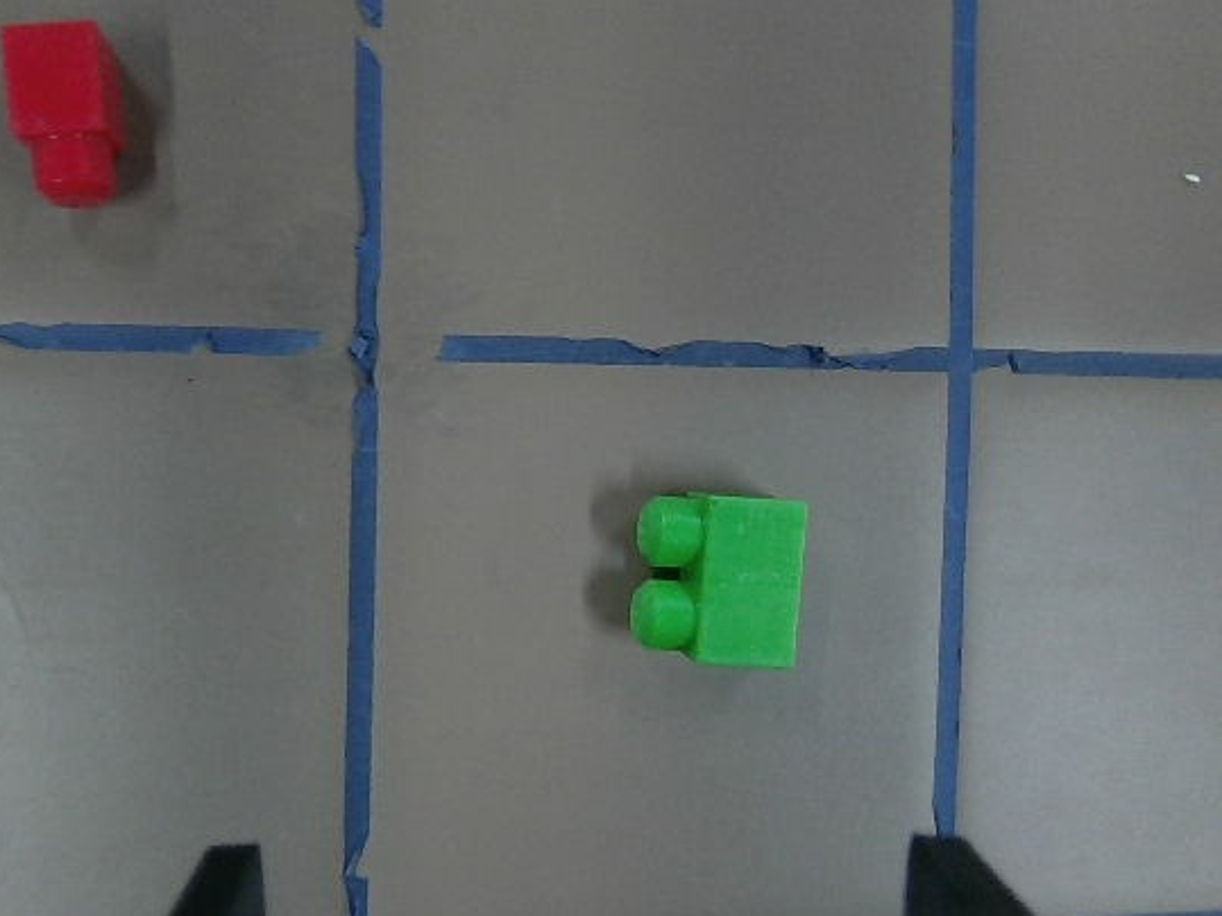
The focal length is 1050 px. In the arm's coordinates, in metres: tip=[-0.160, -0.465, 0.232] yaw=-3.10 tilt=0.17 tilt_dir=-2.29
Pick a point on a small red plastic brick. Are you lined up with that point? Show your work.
Small red plastic brick: at (60, 66)
Where the gripper would land: (462, 641)
Gap right in the image ≈ -0.134 m
Gap up in the image ≈ 0.205 m
Image right, in the arm's axes = (cos(yaw), sin(yaw)) = (cos(-3.10), sin(-3.10)) = (-0.999, -0.042)
Image up, in the arm's axes = (-sin(yaw), cos(yaw)) = (0.042, -0.999)
Move = gap right × image right + gap up × image up = -0.134 × (-0.999, -0.042) + 0.205 × (0.042, -0.999) = (0.142, -0.199) m
Target = tip + move = (-0.160, -0.465) + (0.142, -0.199) = (-0.018, -0.664) m
Length of the move = √(0.142² + (-0.199)²) = 0.244 m
Lined up (within 0.02 m)? 0.244 ≥ 0.02, so no
